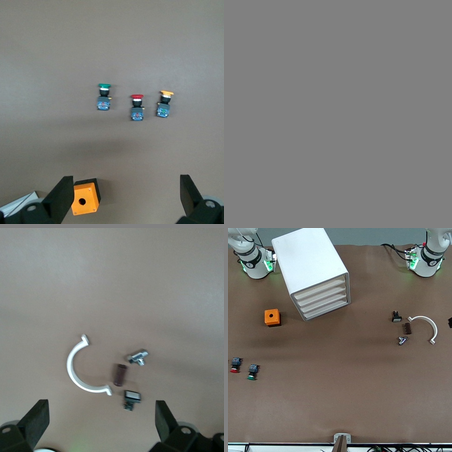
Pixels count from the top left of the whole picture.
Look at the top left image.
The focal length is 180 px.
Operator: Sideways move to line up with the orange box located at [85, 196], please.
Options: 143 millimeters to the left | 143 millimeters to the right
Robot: 143 millimeters to the left
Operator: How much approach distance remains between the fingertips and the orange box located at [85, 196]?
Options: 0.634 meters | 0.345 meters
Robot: 0.345 meters
